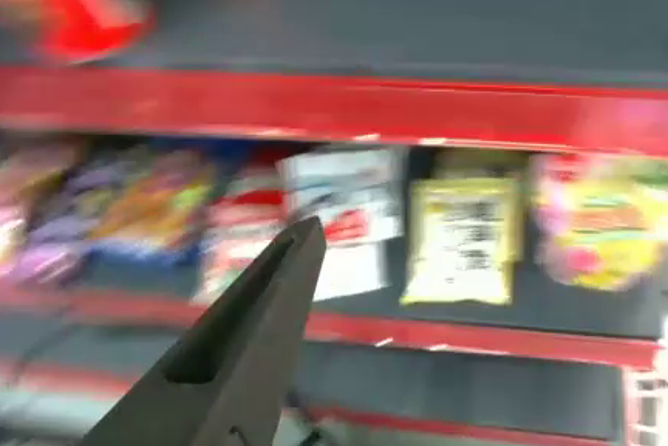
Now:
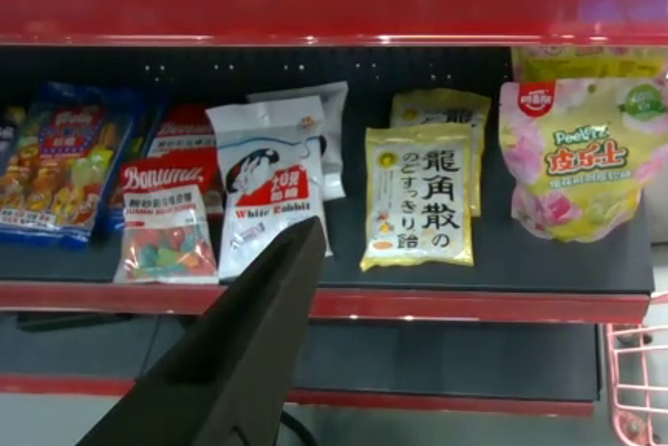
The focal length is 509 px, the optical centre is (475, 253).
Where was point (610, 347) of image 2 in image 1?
[628, 390]
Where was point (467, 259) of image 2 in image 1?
[502, 299]
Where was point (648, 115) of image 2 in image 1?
[663, 186]
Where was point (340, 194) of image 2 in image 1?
[397, 235]
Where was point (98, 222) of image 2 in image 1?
[185, 249]
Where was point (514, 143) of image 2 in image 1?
[545, 202]
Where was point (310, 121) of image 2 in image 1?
[373, 170]
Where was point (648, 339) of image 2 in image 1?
[664, 384]
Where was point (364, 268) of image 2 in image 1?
[404, 302]
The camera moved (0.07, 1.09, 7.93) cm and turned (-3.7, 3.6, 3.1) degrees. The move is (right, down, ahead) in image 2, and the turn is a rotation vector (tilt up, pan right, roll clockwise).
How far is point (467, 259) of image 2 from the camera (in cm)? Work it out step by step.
Match in image 1: (502, 299)
Lens distortion: small
With the camera's turn undone = (502, 299) rotated by (3.7, -3.6, -3.1) degrees = (472, 265)
Disparity in y = 265 - 259 = 6 px, too small to triangulate
Estimated depth ≈ 58.3 cm
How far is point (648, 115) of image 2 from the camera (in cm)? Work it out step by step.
Match in image 1: (663, 186)
Lens distortion: small
With the camera's turn undone = (663, 186) rotated by (3.7, -3.6, -3.1) degrees = (625, 145)
Disparity in y = 145 - 115 = 30 px
Pixels from centre = 145 - 253 = -108 px
Depth = (focal length · move down - pixels from centre · move ahead) / disparity = (509 · 1.09 - (-108) · 7.93) / 30 = (554.81 - (-856.44)) / 30 = 1411.25 / 30 = 47.0 cm
